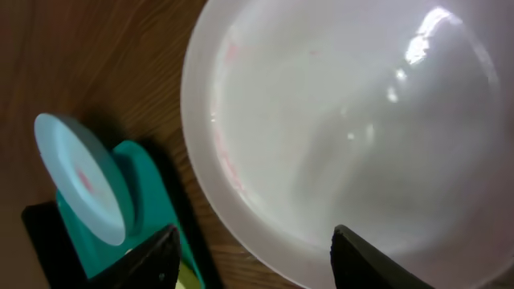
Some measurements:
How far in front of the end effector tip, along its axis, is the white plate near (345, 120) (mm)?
It's 58 mm.
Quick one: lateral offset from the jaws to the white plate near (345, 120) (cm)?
4.8 cm to the right, approximately.
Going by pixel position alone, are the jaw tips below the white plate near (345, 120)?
Yes.
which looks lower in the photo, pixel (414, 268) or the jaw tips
Pixel (414, 268) is lower in the photo.
